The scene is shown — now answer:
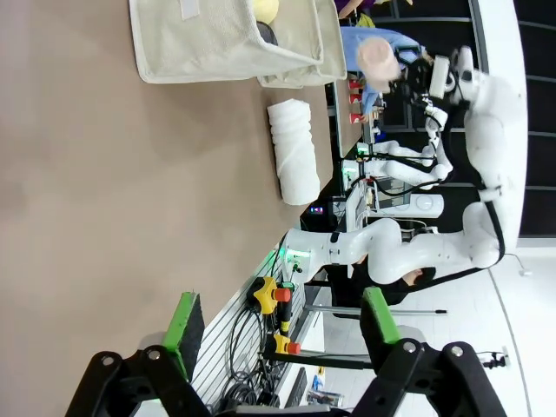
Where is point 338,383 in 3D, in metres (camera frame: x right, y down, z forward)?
(0.503, 1.396, 2.299)

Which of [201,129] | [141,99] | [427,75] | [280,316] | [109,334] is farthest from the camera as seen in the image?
[280,316]

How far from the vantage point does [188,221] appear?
375 millimetres

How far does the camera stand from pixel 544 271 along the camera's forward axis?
113.30 inches

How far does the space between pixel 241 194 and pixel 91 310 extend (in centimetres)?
31.1

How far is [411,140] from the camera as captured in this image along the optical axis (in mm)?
4193

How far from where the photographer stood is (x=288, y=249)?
1.056 metres

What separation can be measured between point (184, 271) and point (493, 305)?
3585mm

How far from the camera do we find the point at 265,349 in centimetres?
91.8

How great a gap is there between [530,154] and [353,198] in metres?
2.816

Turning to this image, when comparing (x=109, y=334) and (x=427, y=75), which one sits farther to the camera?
(x=427, y=75)

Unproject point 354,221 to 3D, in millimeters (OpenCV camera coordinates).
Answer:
(611, 59, 2425)

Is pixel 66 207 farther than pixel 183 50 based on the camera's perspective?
No

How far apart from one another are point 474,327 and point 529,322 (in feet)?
2.081

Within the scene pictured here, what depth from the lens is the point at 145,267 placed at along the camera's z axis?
1.004 ft

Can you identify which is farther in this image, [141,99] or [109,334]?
[141,99]

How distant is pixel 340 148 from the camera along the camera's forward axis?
79.06 inches

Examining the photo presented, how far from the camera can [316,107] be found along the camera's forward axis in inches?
37.20

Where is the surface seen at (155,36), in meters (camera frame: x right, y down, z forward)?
(-0.124, -0.180, 0.270)

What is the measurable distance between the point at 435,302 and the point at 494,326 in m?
0.761

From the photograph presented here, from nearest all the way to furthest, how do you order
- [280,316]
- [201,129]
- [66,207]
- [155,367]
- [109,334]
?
[155,367] → [66,207] → [109,334] → [201,129] → [280,316]

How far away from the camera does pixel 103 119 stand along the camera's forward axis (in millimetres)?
252

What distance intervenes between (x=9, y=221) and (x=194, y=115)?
0.267 metres
